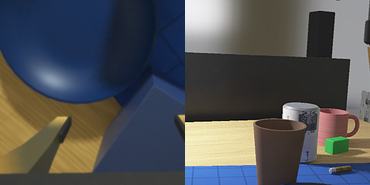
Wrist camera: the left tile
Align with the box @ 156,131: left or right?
right
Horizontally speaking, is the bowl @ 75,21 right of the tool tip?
nope
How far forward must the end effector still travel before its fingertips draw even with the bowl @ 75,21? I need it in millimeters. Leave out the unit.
149
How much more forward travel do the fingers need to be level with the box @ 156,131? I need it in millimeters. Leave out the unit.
64
